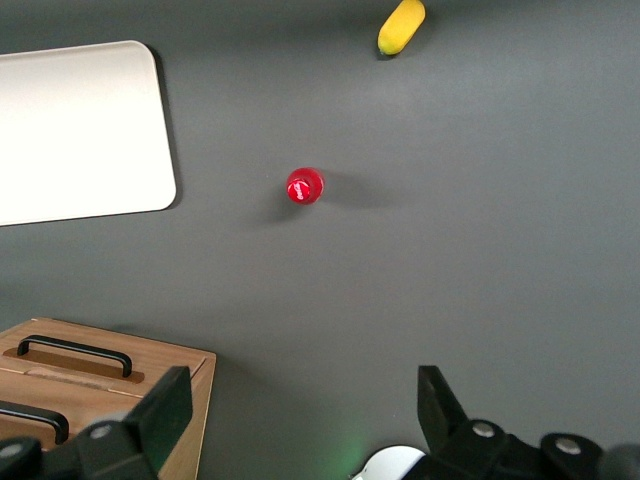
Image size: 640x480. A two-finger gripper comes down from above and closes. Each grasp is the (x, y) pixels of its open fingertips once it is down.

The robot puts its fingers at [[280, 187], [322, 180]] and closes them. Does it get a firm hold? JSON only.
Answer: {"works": true}

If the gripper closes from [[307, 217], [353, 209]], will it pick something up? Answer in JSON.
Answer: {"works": false, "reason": "misses"}

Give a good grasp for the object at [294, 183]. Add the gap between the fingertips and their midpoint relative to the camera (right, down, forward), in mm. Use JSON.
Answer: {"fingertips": [[287, 169], [319, 205]], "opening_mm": 60, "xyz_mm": [-27, -67, 490]}

